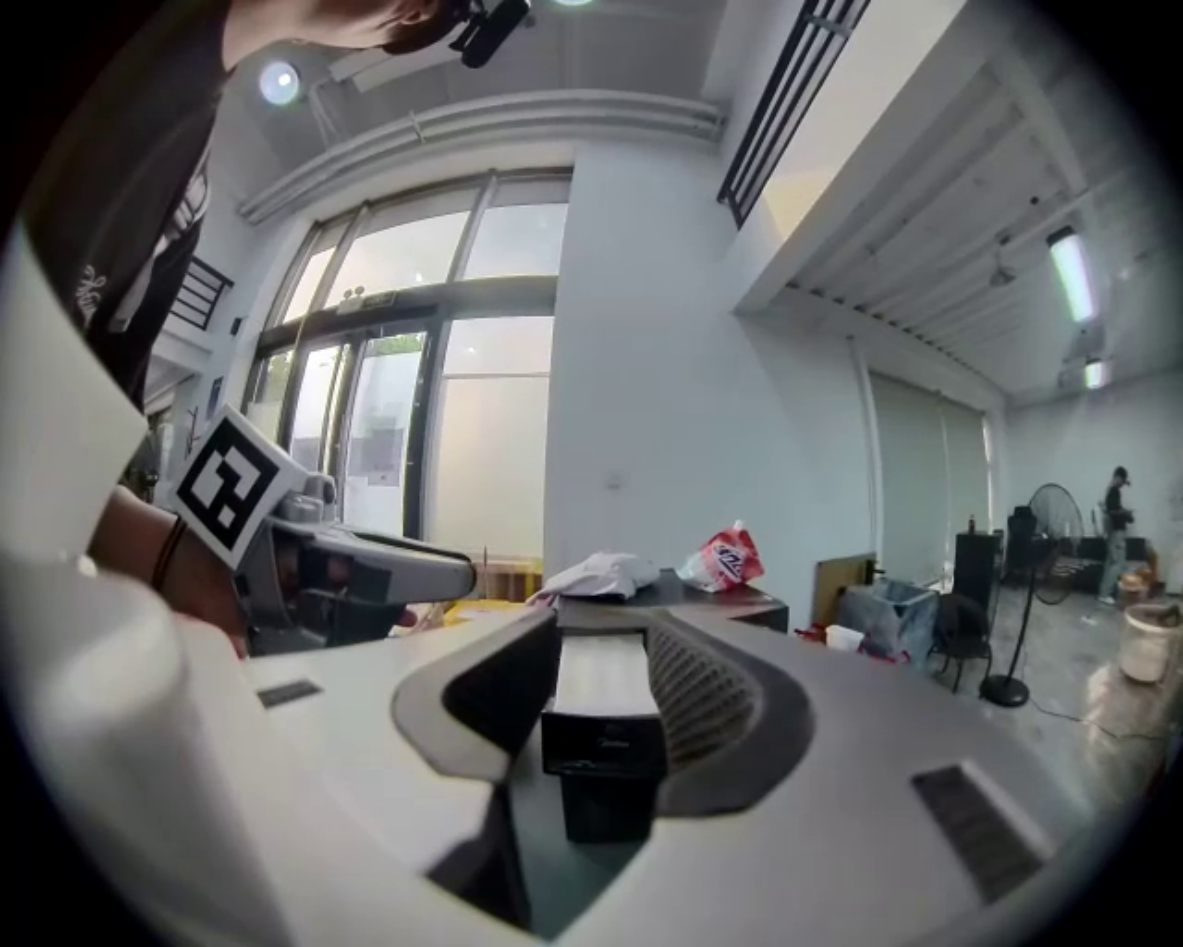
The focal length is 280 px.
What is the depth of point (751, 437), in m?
1.574
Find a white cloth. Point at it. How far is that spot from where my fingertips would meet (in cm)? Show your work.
Where the fingertips would meet: at (586, 601), depth ≈ 10.7 cm
White cloth: at (605, 574), depth ≈ 74.5 cm
Forward = object depth - fingertip depth = 74.5 - 10.7 = 63.8 cm
Right of the fingertips ≈ 1.0 cm
Down from the fingertips ≈ 23.6 cm
Total distance = sqrt(forward^2 + right^2 + down^2) = sqrt(63.8^2 + 1.0^2 + 23.6^2) = 68.0 cm
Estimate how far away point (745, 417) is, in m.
1.586
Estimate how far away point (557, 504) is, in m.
1.458
